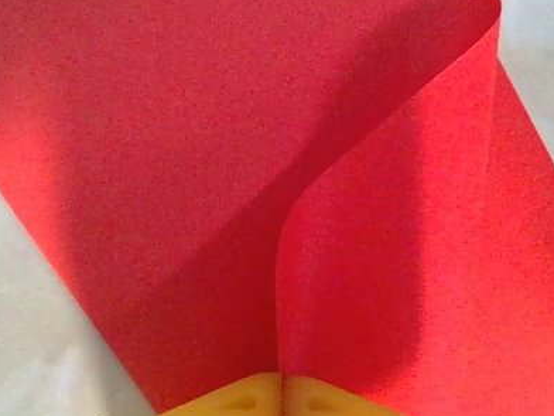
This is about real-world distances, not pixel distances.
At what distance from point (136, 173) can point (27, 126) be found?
18 millimetres

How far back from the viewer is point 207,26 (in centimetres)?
9.7

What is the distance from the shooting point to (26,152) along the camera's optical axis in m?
0.085

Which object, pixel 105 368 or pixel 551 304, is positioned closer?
pixel 105 368

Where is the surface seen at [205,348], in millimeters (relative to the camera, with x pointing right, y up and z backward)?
(-12, -24, -94)

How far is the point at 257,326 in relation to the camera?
97mm

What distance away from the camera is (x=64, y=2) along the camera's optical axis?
88 mm

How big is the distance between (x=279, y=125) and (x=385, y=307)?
40 millimetres

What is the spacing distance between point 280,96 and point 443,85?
36 millimetres

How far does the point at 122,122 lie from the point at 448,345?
0.076m

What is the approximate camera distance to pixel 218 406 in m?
0.079

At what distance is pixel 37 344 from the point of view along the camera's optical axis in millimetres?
85

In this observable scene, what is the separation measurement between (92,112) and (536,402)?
10.8cm

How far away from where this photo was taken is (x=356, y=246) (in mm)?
105

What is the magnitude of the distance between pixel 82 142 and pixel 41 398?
40 millimetres

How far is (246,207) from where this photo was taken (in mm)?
97

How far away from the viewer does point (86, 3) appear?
3.51 inches

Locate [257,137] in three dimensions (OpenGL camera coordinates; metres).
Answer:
(-0.003, 0.012, -0.099)

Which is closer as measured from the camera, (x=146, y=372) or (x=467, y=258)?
(x=146, y=372)

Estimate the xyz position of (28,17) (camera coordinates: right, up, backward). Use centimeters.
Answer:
(-3.9, 3.0, -8.6)

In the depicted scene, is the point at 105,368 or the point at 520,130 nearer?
the point at 105,368
